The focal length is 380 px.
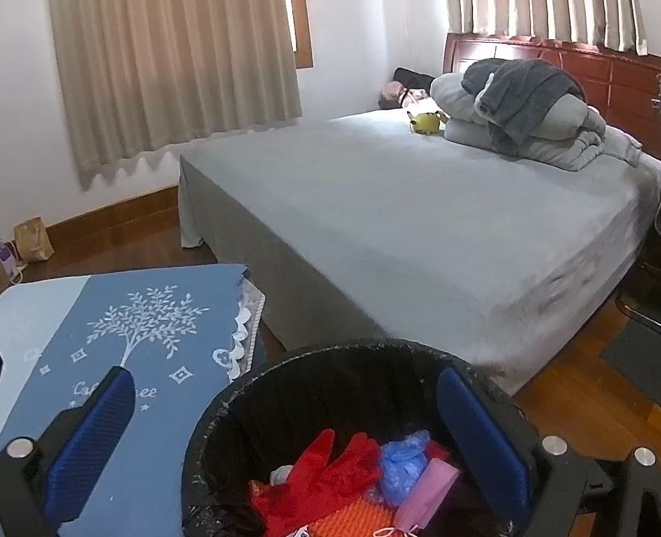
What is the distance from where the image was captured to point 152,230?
2118 millimetres

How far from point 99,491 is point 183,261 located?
1.570 meters

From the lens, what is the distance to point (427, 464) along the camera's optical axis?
1.270ft

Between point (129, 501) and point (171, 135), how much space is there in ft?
7.342

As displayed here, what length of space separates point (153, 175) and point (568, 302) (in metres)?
2.313

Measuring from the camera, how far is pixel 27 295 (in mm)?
604

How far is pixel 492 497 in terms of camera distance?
85mm

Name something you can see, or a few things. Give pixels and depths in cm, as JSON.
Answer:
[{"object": "red glove", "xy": [322, 473], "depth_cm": 40.5}, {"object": "pink face mask", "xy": [426, 498], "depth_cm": 34.2}, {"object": "crumpled blue bag", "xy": [404, 464], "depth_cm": 38.4}, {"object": "tabletop cloth", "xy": [139, 333], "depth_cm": 50.7}, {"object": "orange ribbed mat", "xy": [353, 531], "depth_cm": 33.9}, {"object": "trash bin", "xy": [285, 394], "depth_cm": 42.4}]

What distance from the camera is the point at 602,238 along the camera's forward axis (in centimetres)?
87.3

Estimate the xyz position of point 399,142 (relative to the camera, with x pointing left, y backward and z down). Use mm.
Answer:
(-318, -1601, -559)

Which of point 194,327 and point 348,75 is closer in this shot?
point 194,327

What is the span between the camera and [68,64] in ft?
4.957

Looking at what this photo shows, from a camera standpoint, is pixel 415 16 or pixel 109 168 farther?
pixel 415 16

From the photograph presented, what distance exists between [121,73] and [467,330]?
86.72 inches

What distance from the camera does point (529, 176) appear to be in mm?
1133

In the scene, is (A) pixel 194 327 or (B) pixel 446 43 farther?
(B) pixel 446 43

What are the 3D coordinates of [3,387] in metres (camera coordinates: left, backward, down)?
(0.491, -0.389, 0.189)

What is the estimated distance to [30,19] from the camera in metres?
1.266
